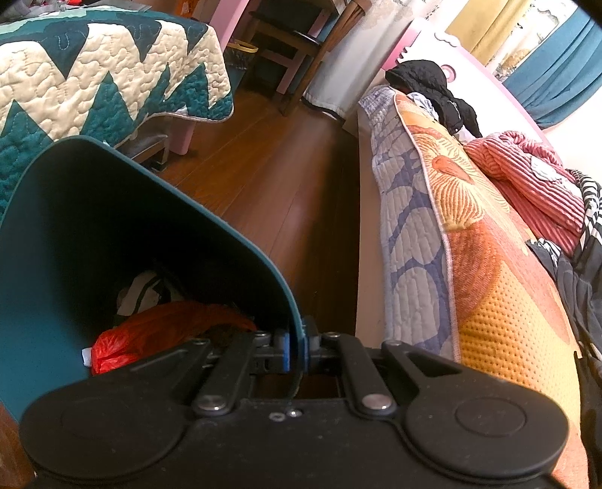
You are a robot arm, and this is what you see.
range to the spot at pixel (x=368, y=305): 369 mm.
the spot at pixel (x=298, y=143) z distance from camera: 1121 mm.
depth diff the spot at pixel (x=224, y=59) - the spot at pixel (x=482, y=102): -441 mm.
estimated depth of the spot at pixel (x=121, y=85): 276 mm.
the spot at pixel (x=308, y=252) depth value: 703 mm.
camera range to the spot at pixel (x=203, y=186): 673 mm.
